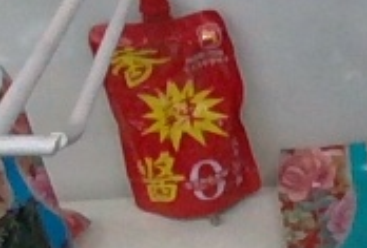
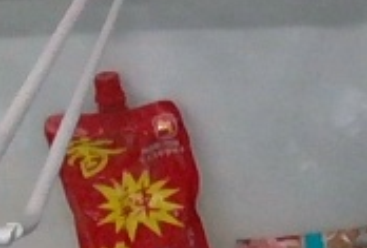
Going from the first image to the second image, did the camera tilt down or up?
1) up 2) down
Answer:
1) up
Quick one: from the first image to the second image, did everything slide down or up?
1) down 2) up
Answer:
1) down
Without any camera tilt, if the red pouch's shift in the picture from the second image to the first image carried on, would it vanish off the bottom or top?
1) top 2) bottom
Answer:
1) top
